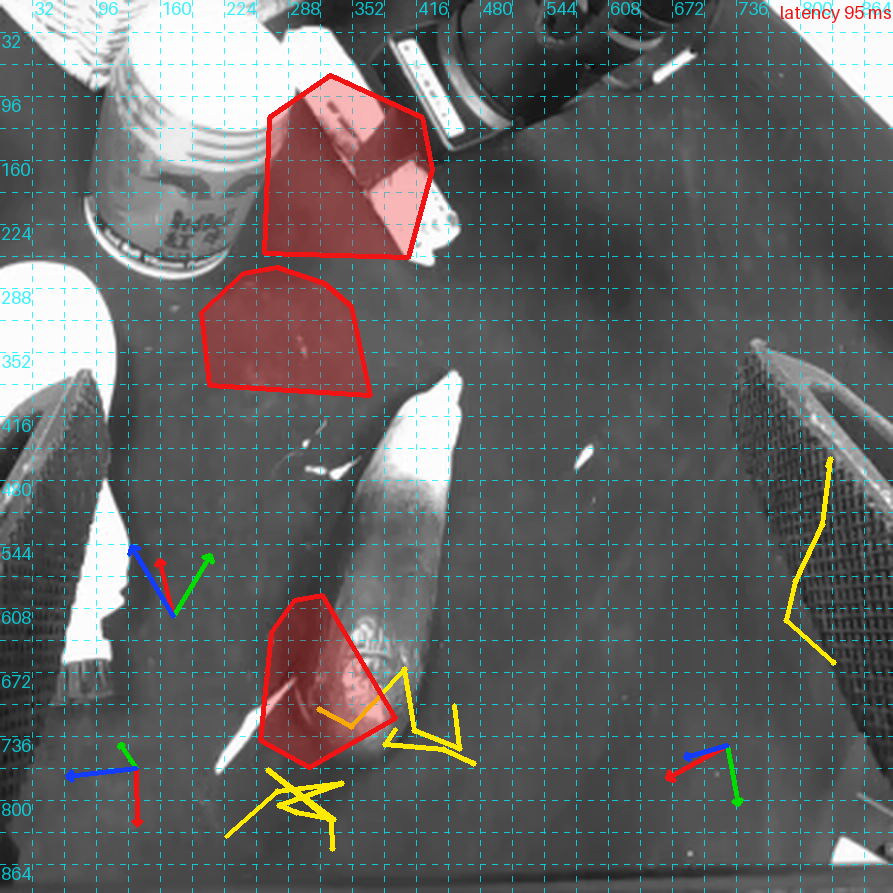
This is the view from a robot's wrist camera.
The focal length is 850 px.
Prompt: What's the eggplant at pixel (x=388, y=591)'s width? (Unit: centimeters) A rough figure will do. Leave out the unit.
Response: 3

